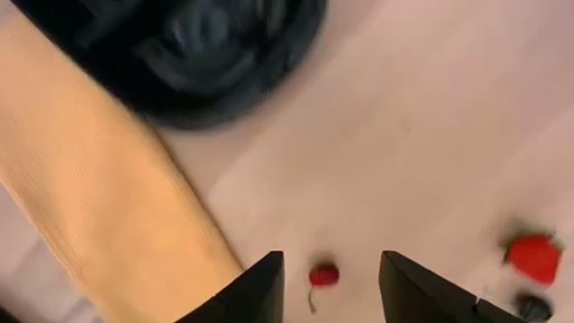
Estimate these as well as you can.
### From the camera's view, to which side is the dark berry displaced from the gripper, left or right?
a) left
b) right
b

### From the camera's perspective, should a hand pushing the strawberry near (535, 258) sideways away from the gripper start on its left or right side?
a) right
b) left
b

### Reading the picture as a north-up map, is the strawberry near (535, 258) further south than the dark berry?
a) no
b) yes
a

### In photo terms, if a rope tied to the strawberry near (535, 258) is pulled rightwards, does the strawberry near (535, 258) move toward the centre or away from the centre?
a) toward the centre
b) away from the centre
b

